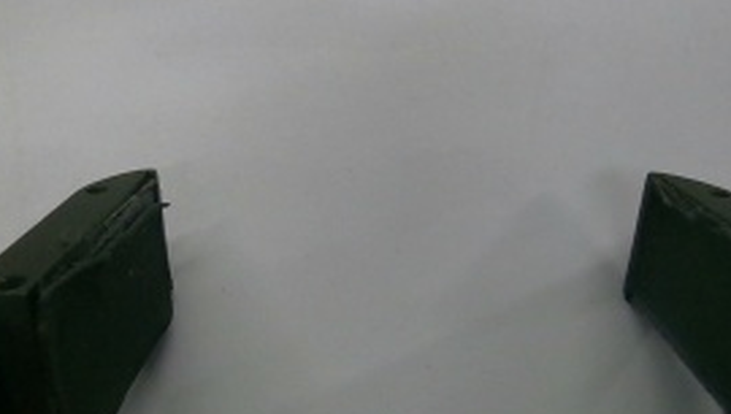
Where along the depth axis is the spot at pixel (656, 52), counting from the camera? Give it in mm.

134 mm

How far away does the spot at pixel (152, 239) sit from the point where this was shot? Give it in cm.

8.8 cm

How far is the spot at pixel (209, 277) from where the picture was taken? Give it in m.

0.110 m

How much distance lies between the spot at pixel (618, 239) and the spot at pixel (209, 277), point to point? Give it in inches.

3.1 in

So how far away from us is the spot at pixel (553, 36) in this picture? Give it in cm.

13.5 cm

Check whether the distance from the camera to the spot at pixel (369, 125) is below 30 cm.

Yep

